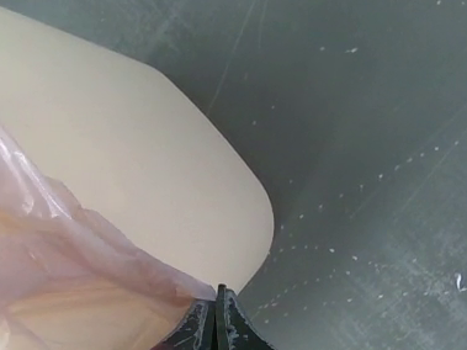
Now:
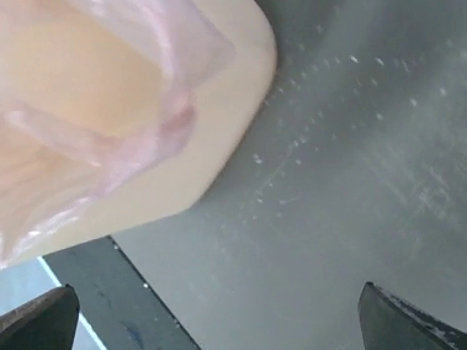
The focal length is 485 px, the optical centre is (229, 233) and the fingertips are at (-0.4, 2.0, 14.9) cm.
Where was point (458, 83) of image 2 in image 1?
[418, 291]
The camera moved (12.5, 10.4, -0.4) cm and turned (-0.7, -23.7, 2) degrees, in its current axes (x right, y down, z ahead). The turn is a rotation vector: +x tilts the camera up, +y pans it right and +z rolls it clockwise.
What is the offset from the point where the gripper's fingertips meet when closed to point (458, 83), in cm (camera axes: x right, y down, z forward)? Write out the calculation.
Same point in image 1: (418, 291)
Lens distortion: small
With the camera's turn undone = (418, 291) rotated by (0.7, 23.7, -2) degrees = (716, 289)
Disparity in x = 716 - 458 = 258 px
Pixels from centre = 716 - 229 = 487 px
Depth = (focal length · move right - pixels from centre · move ahead) / disparity = (485 · 12.5 - 487 · (-0.4)) / 258 = (6062.5 - (-194.8)) / 258 = 6257.3 / 258 = 24.3 cm
Right of the camera ≈ 11.7 cm
Down from the camera ≈ -7.6 cm
From the fingertips = (right, down, depth) - fingertips = (11.7, -7.6, 24.3) - (-0.4, 2.0, 14.9) = (12.1, -9.6, 9.4) cm
Between the fingers? no
